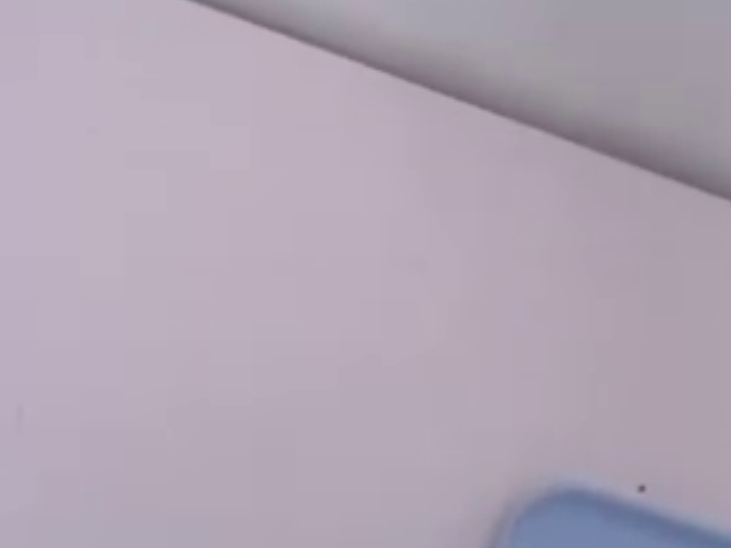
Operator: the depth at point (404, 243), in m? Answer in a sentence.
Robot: Measured from the camera, point (404, 243) is 0.464 meters away.
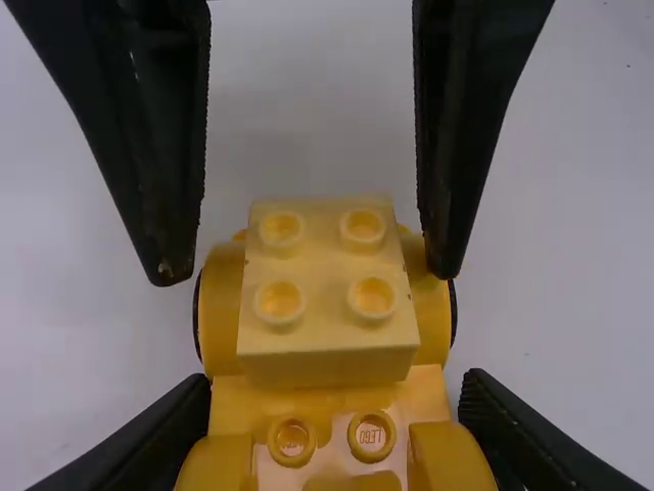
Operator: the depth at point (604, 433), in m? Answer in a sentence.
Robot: Measured from the camera, point (604, 433) is 0.100 meters away.
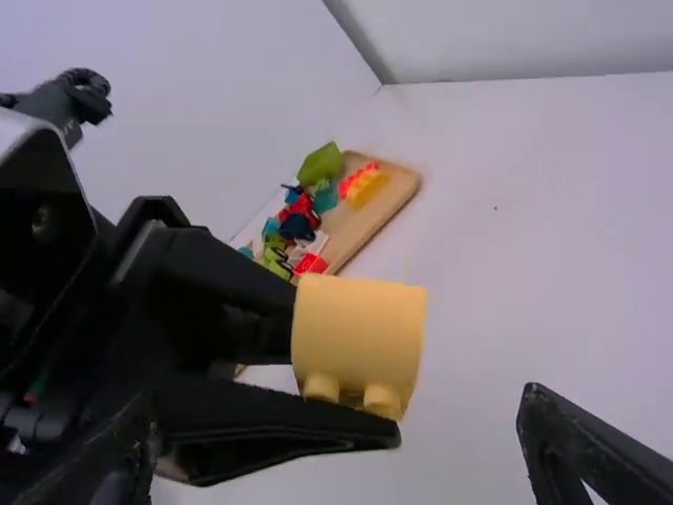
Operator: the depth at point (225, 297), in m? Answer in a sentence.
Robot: Measured from the camera, point (225, 297) is 0.127 meters away.
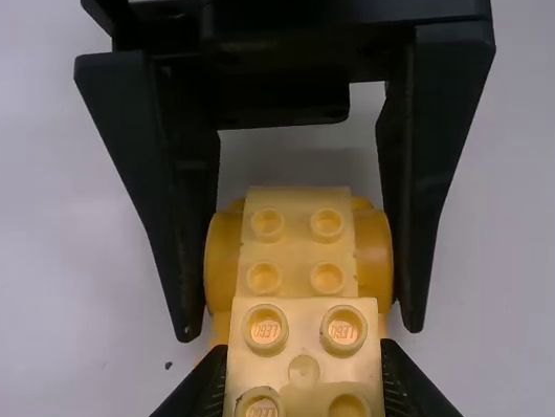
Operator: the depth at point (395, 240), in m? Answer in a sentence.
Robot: Measured from the camera, point (395, 240) is 0.112 meters away.
